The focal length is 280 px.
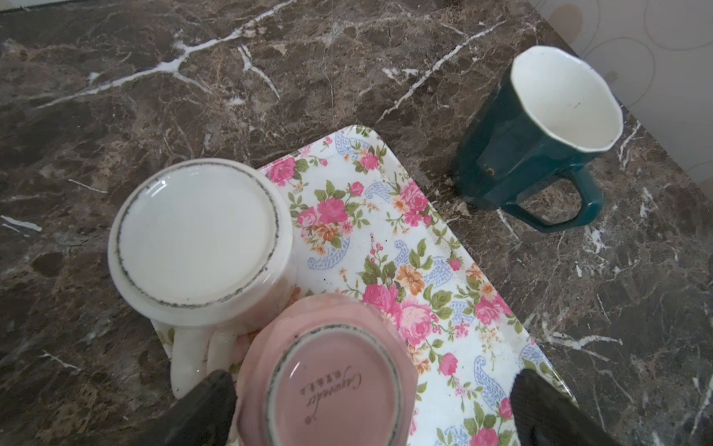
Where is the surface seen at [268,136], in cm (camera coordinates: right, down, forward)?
(-7.9, -7.3, 26.4)

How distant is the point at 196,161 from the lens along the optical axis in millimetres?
154

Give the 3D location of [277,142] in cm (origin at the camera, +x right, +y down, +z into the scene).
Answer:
(-7.0, -6.9, 26.3)

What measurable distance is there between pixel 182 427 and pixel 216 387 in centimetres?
1.5

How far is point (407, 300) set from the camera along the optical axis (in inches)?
8.94

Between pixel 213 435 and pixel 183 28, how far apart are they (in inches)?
13.34

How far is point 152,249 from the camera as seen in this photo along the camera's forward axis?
5.30 inches

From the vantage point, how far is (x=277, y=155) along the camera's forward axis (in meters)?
0.259

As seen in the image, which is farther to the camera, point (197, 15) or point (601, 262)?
point (197, 15)

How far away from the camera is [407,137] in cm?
29.1

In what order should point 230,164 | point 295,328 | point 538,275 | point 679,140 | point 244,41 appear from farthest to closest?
1. point 679,140
2. point 244,41
3. point 538,275
4. point 230,164
5. point 295,328

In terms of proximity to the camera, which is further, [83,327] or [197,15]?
[197,15]

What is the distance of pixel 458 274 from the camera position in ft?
0.797

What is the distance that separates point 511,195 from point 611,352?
0.555 feet

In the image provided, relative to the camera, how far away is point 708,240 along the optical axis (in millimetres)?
313

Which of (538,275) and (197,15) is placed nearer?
(538,275)

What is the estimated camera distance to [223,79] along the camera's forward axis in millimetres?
278

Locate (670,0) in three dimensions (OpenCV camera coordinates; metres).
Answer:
(0.411, -0.272, 0.349)

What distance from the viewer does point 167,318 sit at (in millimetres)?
130

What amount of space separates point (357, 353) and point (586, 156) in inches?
7.04

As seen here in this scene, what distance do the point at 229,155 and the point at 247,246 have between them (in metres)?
0.139

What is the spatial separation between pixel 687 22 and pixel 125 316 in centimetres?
67.1

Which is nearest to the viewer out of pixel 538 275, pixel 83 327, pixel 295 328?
pixel 295 328
